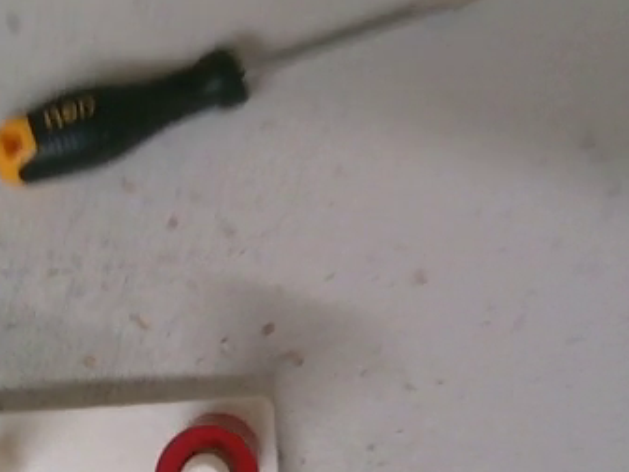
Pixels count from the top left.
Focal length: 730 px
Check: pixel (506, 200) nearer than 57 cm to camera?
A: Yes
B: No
A

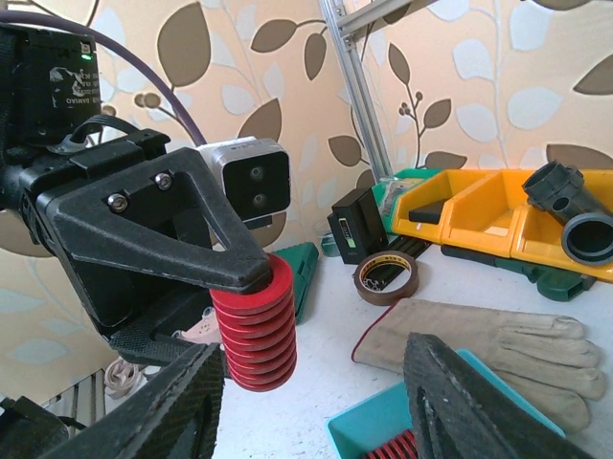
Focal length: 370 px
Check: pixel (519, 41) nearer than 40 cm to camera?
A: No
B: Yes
A

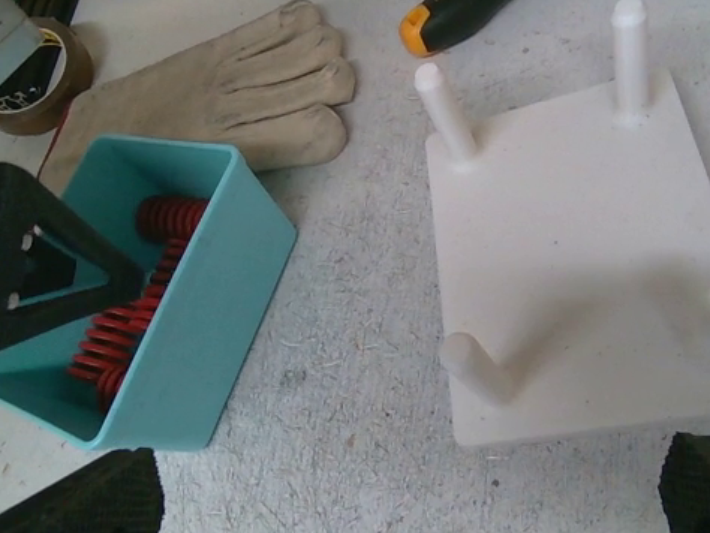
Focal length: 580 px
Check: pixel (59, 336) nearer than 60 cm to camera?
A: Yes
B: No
A

